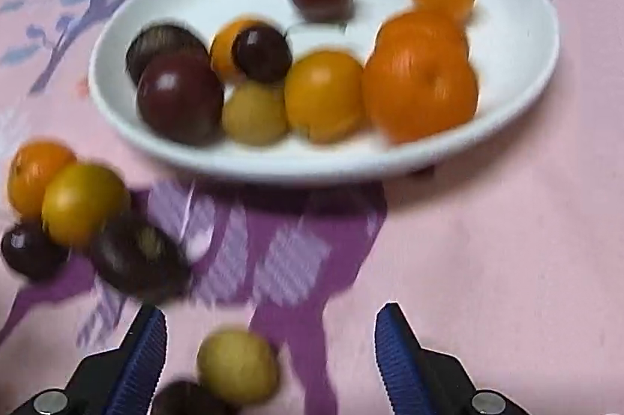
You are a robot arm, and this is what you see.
Q: Trimming the picture from its left side, which would disappear sooner: the small yellow fruit at (238,365) or the yellow-orange fruit at (84,202)?
A: the yellow-orange fruit
Q: Which way should the camera turn, right or left, for the white plate at (510,107) to leave the frame before whatever is at the centre of the current view does?
A: left
Q: In a horizontally flipped copy of this photo, which side of the small yellow fruit at (238,365) would the yellow-orange fruit at (84,202) be on: left or right?
A: right
